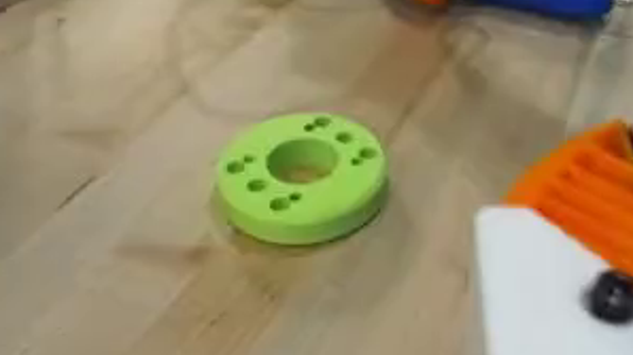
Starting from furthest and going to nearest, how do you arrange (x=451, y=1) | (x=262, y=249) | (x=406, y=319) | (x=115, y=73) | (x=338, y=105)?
(x=451, y=1), (x=115, y=73), (x=338, y=105), (x=262, y=249), (x=406, y=319)

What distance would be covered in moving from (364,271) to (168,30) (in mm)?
265

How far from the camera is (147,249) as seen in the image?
1.309 feet

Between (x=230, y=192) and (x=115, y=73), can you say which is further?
(x=115, y=73)

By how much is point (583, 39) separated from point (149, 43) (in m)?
0.302

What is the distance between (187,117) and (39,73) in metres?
0.113

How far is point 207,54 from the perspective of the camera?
1.751ft

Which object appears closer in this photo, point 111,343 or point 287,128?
point 111,343

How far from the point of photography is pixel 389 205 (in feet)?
1.345

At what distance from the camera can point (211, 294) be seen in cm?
37.5

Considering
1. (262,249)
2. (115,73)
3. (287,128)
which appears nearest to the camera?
(262,249)

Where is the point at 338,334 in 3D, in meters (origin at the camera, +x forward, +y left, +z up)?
(0.351, -0.011, -0.069)

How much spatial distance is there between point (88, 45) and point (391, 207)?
0.259 meters

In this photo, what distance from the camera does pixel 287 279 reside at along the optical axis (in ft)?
1.239

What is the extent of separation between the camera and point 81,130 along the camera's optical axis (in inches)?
18.69

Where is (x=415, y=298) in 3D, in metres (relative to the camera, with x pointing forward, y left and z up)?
(0.362, -0.046, -0.056)

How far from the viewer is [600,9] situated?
20.32 inches

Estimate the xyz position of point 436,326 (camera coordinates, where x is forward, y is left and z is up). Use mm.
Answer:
(349, -54, -66)

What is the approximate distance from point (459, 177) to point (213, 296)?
0.473 ft

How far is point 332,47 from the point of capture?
0.531m

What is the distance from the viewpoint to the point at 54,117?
487 millimetres

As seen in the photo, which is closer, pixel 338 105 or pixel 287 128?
pixel 287 128

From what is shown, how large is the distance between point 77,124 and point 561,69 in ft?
1.000
